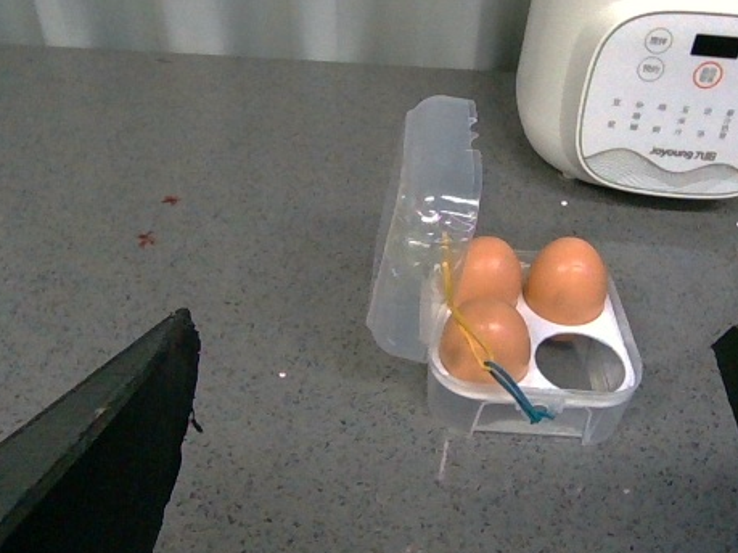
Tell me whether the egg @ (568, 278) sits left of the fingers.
no
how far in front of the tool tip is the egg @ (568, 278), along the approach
roughly 177 mm
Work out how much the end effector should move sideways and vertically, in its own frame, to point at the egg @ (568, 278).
right: 74 mm, down: 123 mm
